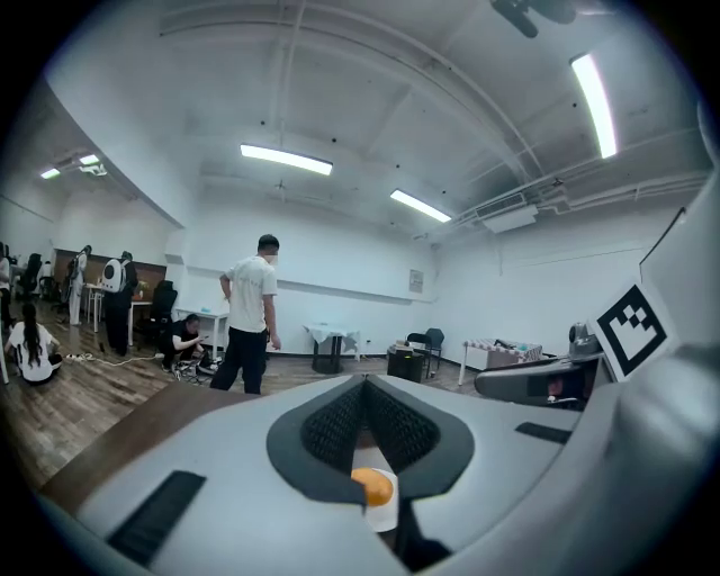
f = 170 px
What's the depth of point (291, 156) in this frame? In feet, please.
6.0 feet.
Estimate the camera's range to point (218, 189). In feet, please.
8.9 feet.
Am I right that point (473, 282) is closer to the camera than point (439, 216), or not? Return a boolean.
False
I need the actual distance from point (439, 216) to point (278, 270), not the on-screen one. In feet, please.
10.9 feet.
What's the camera's distance to point (254, 352)? In feet, please.
4.2 feet.
Not the pixel distance, the real one: how far is point (254, 352) from point (218, 189)? In feet, please.
12.4 feet.
Does the gap between the lens and point (455, 367) exceed 30 feet? Return a boolean.
False
What's the camera's distance to point (278, 270)? In feet, please.
10.6 feet.
